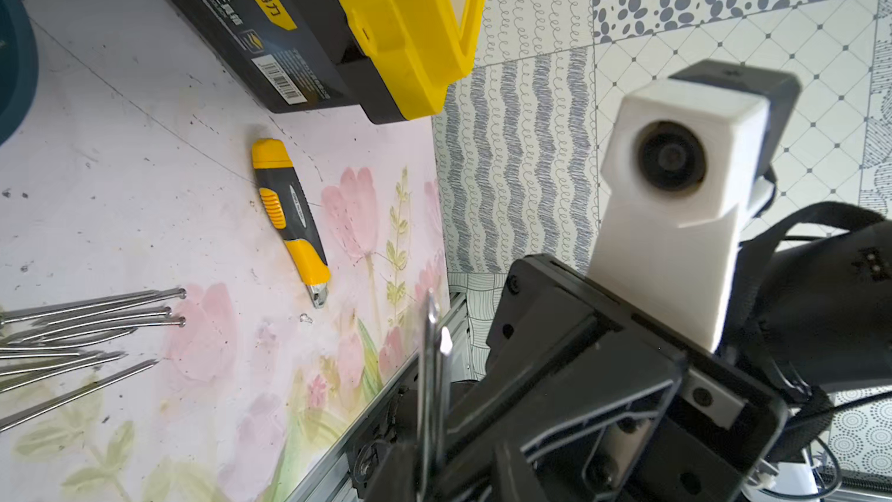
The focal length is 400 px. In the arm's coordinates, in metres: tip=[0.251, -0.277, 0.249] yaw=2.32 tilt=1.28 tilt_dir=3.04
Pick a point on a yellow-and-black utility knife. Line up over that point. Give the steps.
Yellow-and-black utility knife: at (293, 217)
Where the gripper would land: (451, 466)
Offset right in the image ≈ 0.155 m (measured parallel to the ground, though from here the point appears left of the landing spot)
Offset up in the image ≈ 0.122 m
Image right, in the arm's axes = (cos(yaw), sin(yaw)) = (cos(2.32), sin(2.32)) = (-0.681, 0.732)
Image up, in the arm's axes = (-sin(yaw), cos(yaw)) = (-0.732, -0.681)
Move = offset right × image right + offset up × image up = 0.155 × (-0.681, 0.732) + 0.122 × (-0.732, -0.681) = (-0.195, 0.030) m
Goal = tip + move = (0.251, -0.277) + (-0.195, 0.030) = (0.056, -0.247) m
Distance to move = √((-0.195)² + 0.030²) = 0.197 m
Lined up before the move (within 0.02 m)? 0.197 ≥ 0.02, so no
